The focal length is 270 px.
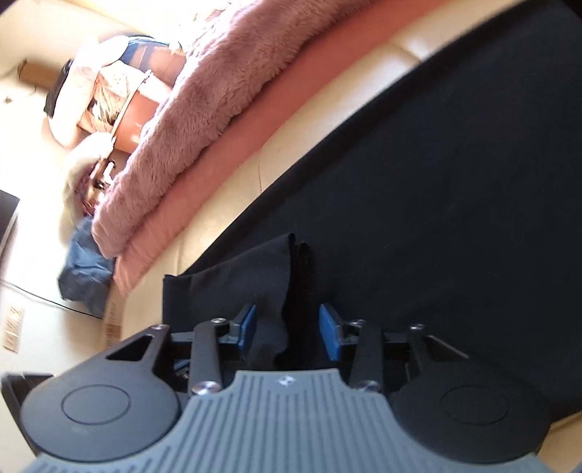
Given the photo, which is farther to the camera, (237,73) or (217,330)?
(237,73)

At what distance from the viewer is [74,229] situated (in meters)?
1.200

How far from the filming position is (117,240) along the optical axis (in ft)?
1.684

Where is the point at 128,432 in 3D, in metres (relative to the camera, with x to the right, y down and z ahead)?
(-0.032, 0.036, 0.037)

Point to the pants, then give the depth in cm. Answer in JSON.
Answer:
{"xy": [276, 277], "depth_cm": 15.2}

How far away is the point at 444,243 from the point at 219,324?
95 millimetres

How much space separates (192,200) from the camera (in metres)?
0.382

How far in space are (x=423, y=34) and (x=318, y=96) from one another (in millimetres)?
123

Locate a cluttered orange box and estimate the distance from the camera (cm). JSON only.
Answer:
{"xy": [124, 106], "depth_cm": 134.5}

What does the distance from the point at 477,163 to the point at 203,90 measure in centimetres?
32.3

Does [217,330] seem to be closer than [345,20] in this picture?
Yes

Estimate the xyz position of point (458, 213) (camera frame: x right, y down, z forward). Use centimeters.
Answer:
(7.0, -1.4, 9.7)

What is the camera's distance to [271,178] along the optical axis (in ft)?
0.799

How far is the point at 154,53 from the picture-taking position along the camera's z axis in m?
1.438

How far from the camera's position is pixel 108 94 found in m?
1.244

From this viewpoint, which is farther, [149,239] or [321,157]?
[149,239]

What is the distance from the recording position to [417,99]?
122 millimetres

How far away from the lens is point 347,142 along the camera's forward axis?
0.153 meters

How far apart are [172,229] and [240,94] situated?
240 millimetres
